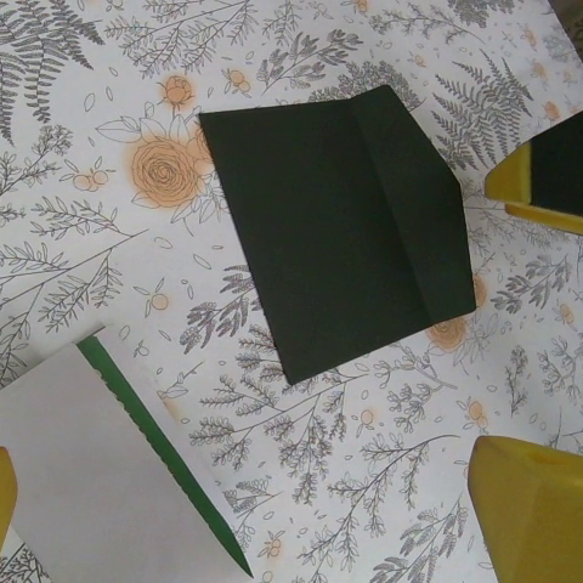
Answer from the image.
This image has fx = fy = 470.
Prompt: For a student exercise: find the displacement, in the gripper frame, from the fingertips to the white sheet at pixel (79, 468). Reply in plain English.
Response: To get to the white sheet: 0.064 m left, 0.080 m down and 0.075 m forward.

